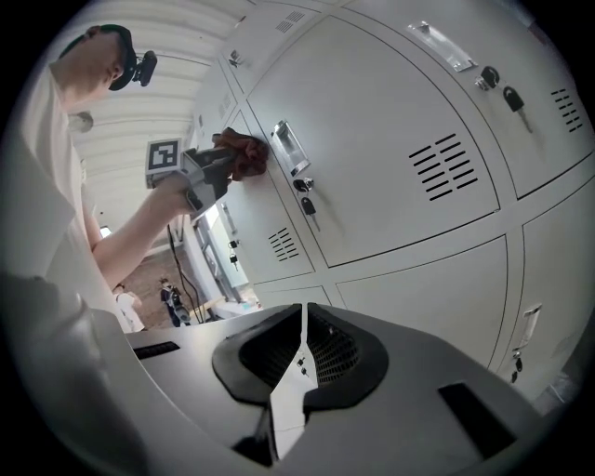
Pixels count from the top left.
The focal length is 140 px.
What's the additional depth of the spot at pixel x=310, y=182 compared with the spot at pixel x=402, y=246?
The spot at pixel x=310, y=182 is 5 cm farther back.
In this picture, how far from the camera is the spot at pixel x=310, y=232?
Looks like 24 cm.
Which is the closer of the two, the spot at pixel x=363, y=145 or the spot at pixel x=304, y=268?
The spot at pixel x=363, y=145 is closer to the camera.
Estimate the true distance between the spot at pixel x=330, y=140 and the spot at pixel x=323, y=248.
About 17 cm.
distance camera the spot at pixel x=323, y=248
Maybe 23 cm.
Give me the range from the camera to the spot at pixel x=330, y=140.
17 cm.
